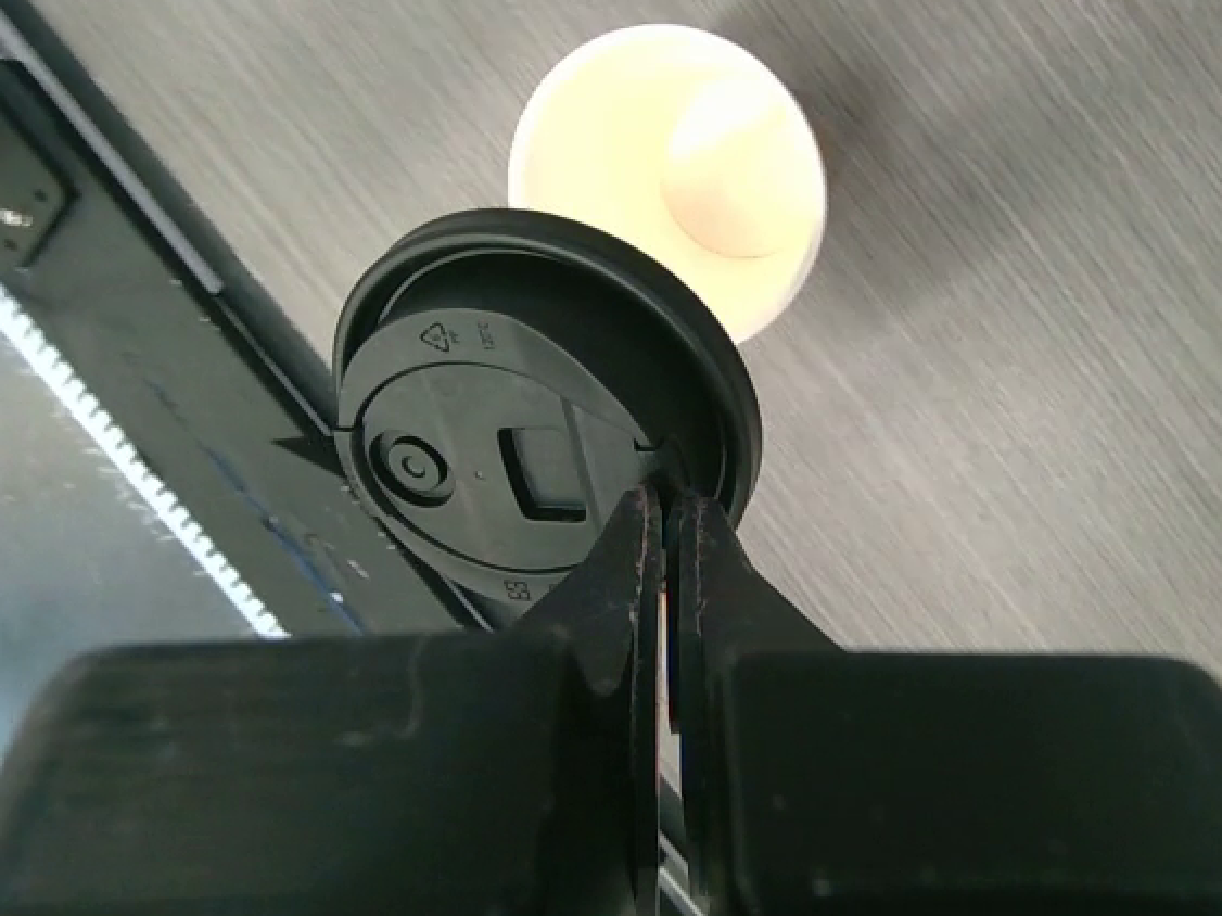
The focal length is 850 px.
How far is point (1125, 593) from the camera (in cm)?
31.9
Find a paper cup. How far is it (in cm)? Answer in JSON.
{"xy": [669, 161], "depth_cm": 31.2}
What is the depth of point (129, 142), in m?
0.413
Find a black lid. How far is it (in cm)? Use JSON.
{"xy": [517, 435], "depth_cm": 15.5}
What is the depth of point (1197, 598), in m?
0.311
